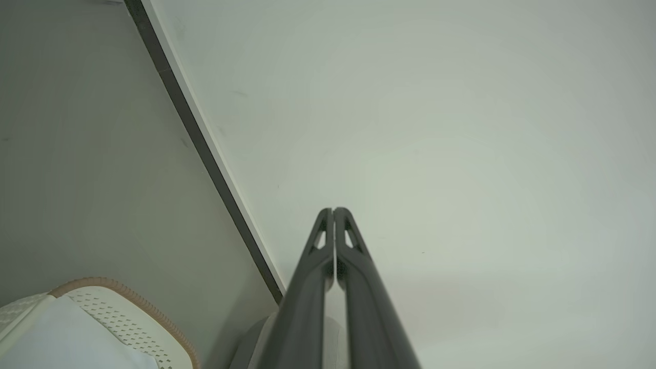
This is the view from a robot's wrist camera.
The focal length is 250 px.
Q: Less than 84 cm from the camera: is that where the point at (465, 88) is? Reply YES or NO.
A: YES.
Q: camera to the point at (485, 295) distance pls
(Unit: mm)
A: 873
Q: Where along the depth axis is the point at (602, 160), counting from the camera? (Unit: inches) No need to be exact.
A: 24
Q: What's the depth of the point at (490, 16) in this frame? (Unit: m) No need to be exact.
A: 0.51
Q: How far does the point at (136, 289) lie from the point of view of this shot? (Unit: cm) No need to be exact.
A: 49
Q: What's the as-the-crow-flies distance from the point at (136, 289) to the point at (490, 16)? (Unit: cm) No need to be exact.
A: 93
